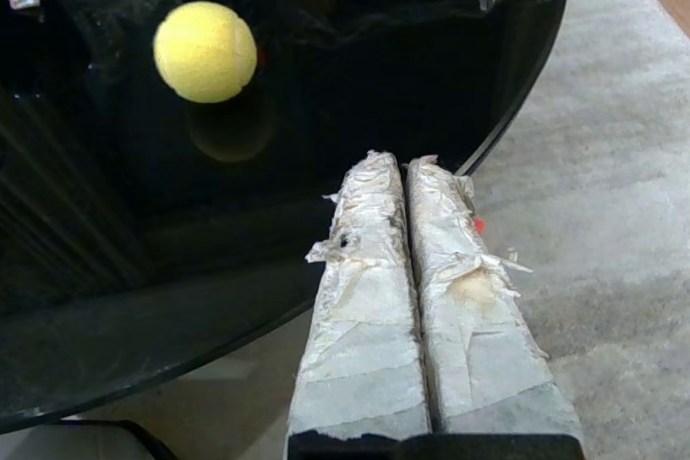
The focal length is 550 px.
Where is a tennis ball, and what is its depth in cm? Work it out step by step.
Location: (204, 41)
Endpoints: (168, 15), (241, 88)
Apparent size = √((241 − 168)² + (88 − 15)²) = 103 px
Actual size ≈ 6.4 cm
Distance = focal length × actual size / apparent size = 550 × 6.4 / 103 = 34.2 cm
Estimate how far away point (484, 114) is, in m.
0.367
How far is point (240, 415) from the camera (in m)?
0.675
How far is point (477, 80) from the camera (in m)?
0.384
